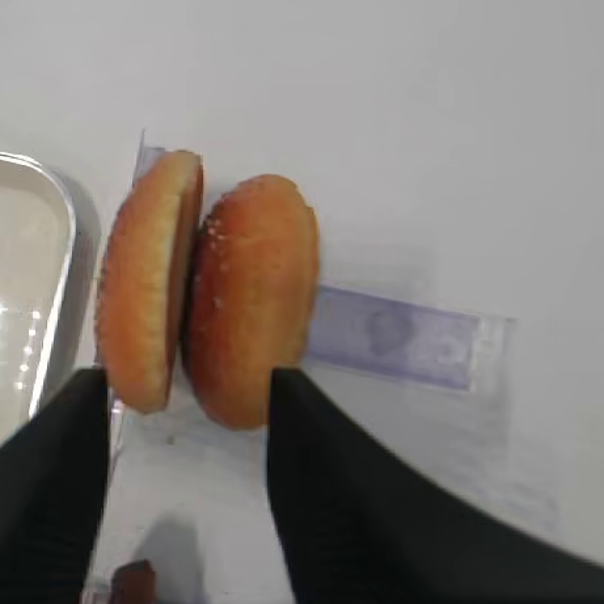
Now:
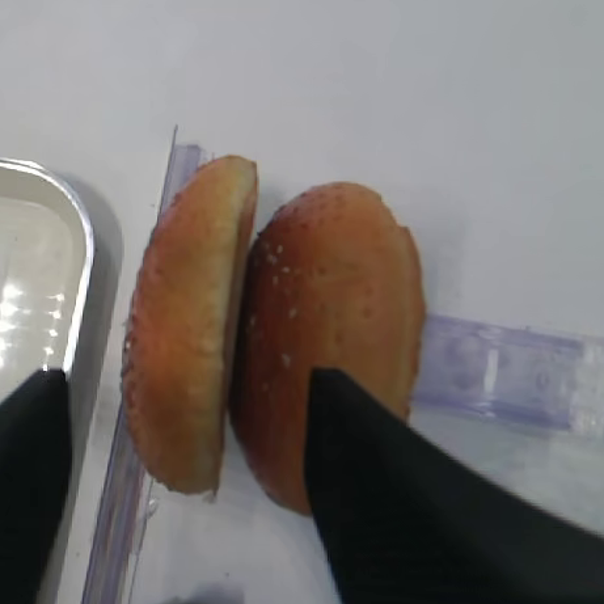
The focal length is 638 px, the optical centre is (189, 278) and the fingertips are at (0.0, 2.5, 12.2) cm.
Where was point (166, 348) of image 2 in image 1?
[125, 287]
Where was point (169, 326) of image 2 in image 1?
[128, 271]
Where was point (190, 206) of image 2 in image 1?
[146, 184]
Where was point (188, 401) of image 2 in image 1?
[140, 325]
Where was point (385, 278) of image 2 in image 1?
[291, 241]
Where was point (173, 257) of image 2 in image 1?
[132, 221]
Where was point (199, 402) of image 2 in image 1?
[149, 325]
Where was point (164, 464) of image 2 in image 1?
[122, 374]
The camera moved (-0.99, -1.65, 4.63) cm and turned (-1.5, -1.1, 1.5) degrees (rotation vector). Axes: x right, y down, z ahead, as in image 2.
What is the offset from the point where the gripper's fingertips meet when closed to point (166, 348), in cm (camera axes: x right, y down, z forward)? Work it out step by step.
In image 1: (125, 287)
Lens distortion: small
Corrected for the turn = (125, 287) rotated by (1.5, 1.1, -1.5) degrees = (137, 272)
Parallax in y = 272 − 348 = -76 px
Pixels from centre = 272 − 278 = -6 px
Depth = (focal length × move down − pixels from centre × move ahead) / parallax = (638 × (-1.65) − (-6) × 4.63) / (-76) = (-1052.7 − (-27.78)) / (-76) = -1024.92 / (-76) = 13.5 cm
Right of the camera = (x − centre x) × depth / focal length = (166 − 189) × 13.5 / 638 = -0.5 cm
Down from the camera = (y − centre y) × depth / focal length = (348 − 278) × 13.5 / 638 = 1.5 cm
From the fingertips = (right, down, depth) − fingertips = (-0.5, 1.5, 13.5) − (0.0, 2.5, 12.2) = (-0.5, -1.0, 1.3) cm
Is that point where the fingertips would close? maybe
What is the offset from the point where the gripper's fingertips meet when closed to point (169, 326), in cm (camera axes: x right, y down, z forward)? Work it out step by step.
In image 1: (128, 271)
Lens distortion: small
Corrected for the turn = (128, 271) rotated by (1.5, 1.1, -1.5) degrees = (140, 256)
Parallax in y = 256 − 326 = -70 px
Pixels from centre = 256 − 278 = -22 px
Depth = (focal length × move down − pixels from centre × move ahead) / parallax = (638 × (-1.65) − (-22) × 4.63) / (-70) = (-1052.7 − (-101.86)) / (-70) = -950.84 / (-70) = 13.6 cm
Right of the camera = (x − centre x) × depth / focal length = (169 − 189) × 13.6 / 638 = -0.4 cm
Down from the camera = (y − centre y) × depth / focal length = (326 − 278) × 13.6 / 638 = 1.0 cm
From the fingertips = (right, down, depth) − fingertips = (-0.4, 1.0, 13.6) − (0.0, 2.5, 12.2) = (-0.4, -1.5, 1.4) cm
Is that point where the fingertips would close? no
